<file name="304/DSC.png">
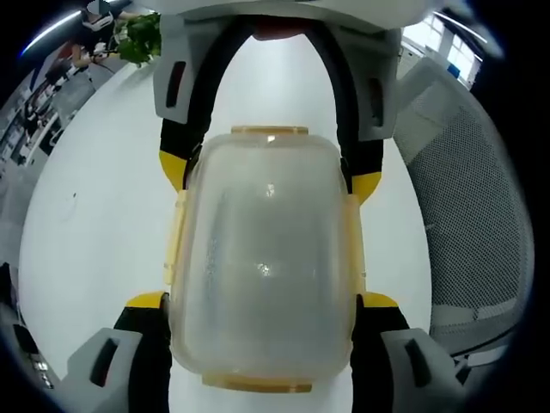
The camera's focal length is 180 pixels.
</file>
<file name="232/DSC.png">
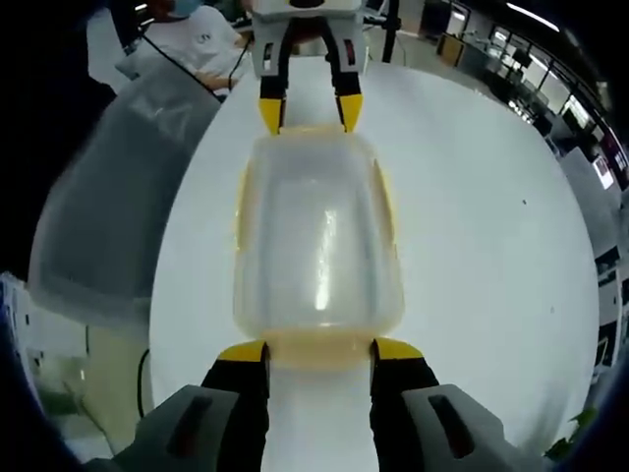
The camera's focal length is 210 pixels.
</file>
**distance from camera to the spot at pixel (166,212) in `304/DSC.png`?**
Depth: 7.2 inches.

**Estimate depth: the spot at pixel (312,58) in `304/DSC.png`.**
Approximately 14.6 inches.

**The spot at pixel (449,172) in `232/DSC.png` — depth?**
About 10.0 inches.

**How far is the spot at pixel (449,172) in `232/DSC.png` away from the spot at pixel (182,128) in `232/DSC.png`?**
About 17.5 inches.

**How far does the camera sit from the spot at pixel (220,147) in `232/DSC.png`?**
Close to 10.7 inches.

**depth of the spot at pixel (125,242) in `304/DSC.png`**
It's about 6.7 inches away.

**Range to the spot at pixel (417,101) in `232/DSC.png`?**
Roughly 12.9 inches from the viewpoint.

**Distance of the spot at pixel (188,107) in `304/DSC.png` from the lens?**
2.9 inches, roughly.

